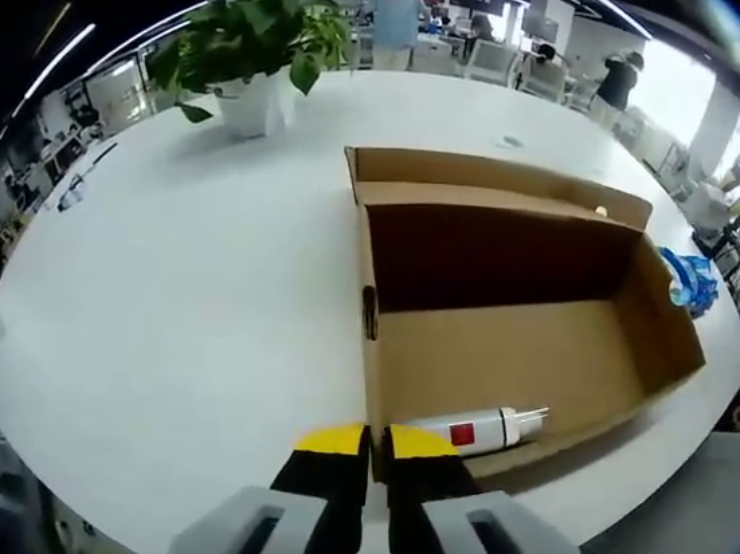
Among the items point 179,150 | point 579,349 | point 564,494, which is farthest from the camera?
point 179,150

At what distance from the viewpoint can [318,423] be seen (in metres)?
0.178

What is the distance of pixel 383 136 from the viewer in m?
0.434

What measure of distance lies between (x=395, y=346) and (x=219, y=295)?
0.169 meters

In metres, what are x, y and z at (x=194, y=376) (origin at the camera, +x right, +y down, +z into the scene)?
(-0.148, 0.080, 0.193)

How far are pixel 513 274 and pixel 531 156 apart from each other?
353mm

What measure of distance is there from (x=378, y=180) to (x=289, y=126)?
284 millimetres

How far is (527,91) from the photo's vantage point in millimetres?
2266

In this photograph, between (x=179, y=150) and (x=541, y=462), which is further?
(x=179, y=150)

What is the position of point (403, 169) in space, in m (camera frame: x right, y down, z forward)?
(0.038, -0.124, 0.308)

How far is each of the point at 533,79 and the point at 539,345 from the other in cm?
329.5

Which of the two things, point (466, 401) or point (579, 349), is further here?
point (579, 349)

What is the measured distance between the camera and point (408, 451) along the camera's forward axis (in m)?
0.081

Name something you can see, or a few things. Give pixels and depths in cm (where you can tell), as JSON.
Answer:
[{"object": "white bottle", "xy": [480, 428], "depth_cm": 14.6}, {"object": "shoe box", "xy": [513, 336], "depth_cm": 21.5}, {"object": "potted plant", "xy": [253, 58]}]

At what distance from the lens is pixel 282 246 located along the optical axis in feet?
0.911

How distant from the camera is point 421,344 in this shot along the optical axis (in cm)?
21.2

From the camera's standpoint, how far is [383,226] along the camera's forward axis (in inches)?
7.20

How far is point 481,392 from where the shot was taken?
0.186m
